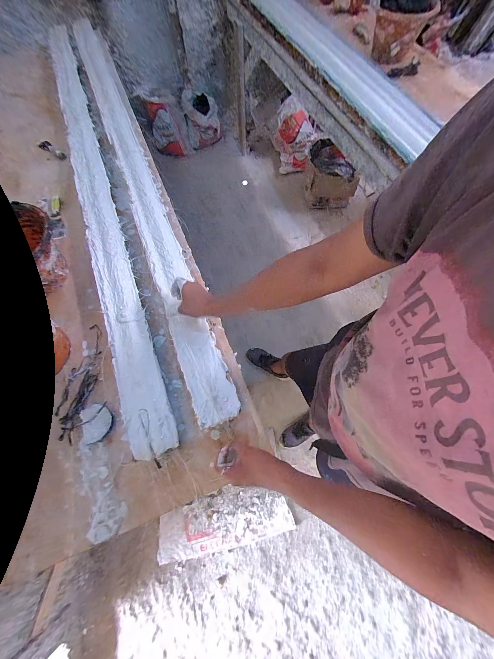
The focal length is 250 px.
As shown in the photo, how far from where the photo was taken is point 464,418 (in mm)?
208

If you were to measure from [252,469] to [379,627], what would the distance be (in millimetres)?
1306

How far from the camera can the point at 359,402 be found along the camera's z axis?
33.3 cm

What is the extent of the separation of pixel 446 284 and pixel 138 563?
1548 mm

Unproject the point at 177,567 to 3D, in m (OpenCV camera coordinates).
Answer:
(-0.309, 1.057, 1.121)

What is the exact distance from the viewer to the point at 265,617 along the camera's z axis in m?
1.06

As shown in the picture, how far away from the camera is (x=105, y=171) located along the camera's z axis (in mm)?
915

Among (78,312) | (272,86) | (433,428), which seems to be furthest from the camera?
(272,86)

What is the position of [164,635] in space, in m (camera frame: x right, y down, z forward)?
(-0.338, 1.247, 1.026)

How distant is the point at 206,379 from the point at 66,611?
4.029 ft

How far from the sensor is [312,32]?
111.6 cm

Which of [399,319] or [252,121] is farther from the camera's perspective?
[252,121]

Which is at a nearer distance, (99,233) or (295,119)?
(99,233)

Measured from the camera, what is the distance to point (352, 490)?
1.250 ft

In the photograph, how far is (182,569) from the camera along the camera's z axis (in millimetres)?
1119

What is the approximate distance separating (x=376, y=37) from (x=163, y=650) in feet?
8.65

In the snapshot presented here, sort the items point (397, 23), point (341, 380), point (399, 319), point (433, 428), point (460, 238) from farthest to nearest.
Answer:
point (397, 23)
point (341, 380)
point (399, 319)
point (433, 428)
point (460, 238)

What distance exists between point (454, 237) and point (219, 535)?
1.45m

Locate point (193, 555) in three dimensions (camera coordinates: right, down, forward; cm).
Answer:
(-24.4, 102.2, 114.0)

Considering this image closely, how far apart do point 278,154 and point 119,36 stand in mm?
1204

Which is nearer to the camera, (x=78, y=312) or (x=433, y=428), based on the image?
(x=433, y=428)

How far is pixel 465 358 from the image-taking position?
204 mm

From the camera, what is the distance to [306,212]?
178.1 centimetres
